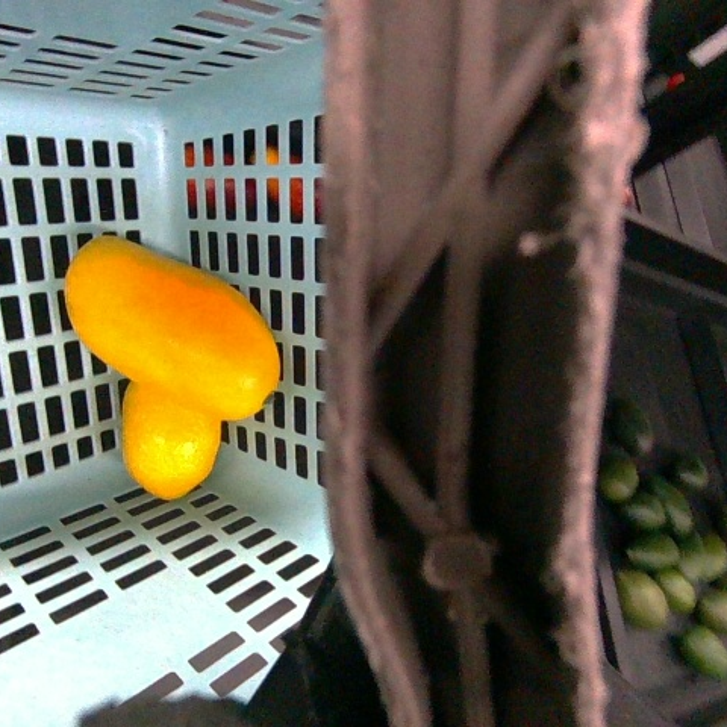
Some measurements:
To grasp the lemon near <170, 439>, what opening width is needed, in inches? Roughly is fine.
Around 2 in across.

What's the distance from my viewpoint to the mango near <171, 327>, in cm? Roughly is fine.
About 28 cm.

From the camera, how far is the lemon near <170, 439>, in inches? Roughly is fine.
The lemon near <170, 439> sits about 12 in away.

